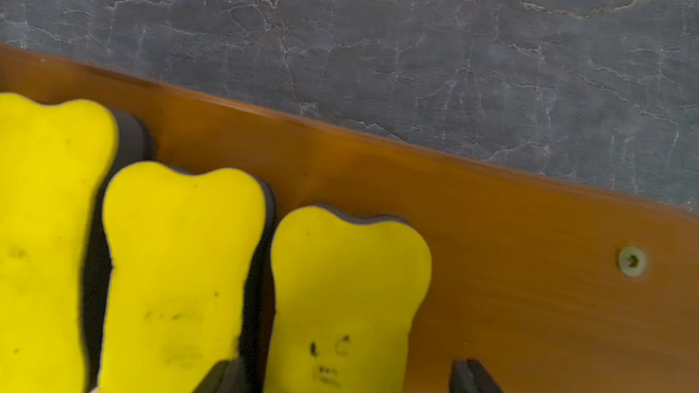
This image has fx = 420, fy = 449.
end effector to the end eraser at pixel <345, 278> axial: 1 centimetre.
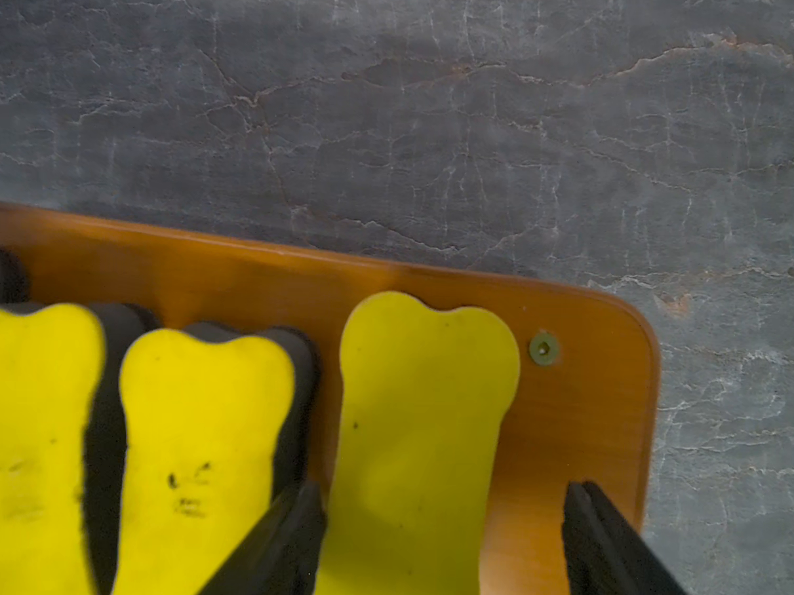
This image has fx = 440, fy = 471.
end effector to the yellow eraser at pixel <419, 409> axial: 1 centimetre.
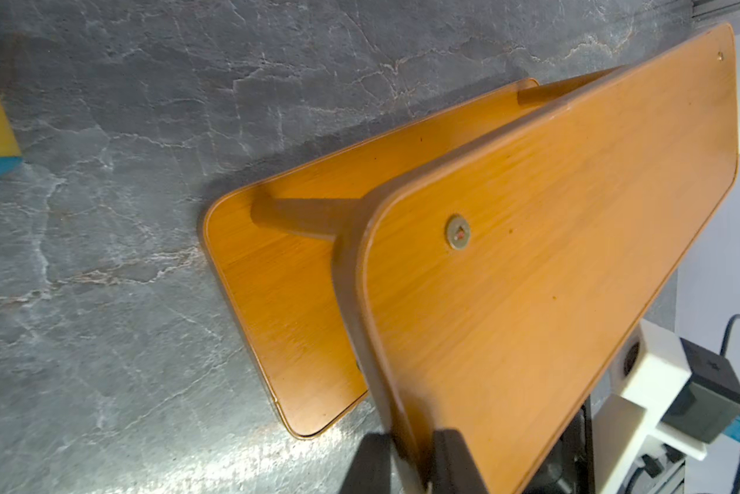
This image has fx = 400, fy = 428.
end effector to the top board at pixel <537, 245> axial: 4 centimetres.
